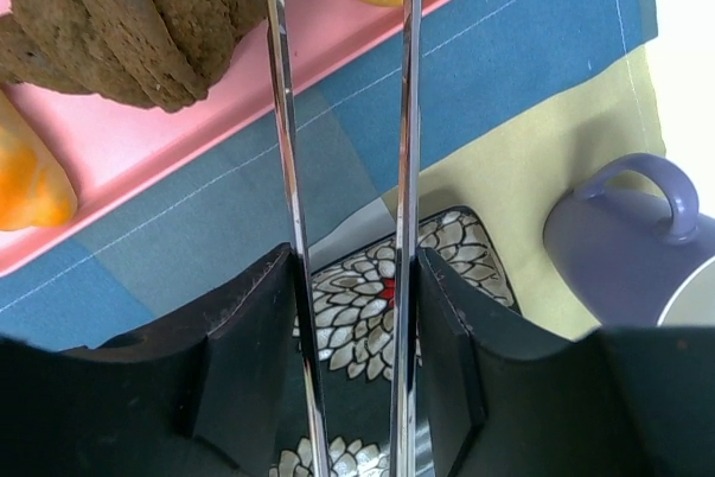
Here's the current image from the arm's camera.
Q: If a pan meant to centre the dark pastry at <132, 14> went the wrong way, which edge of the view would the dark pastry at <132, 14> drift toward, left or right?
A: left
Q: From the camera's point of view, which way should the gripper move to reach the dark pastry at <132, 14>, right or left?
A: left
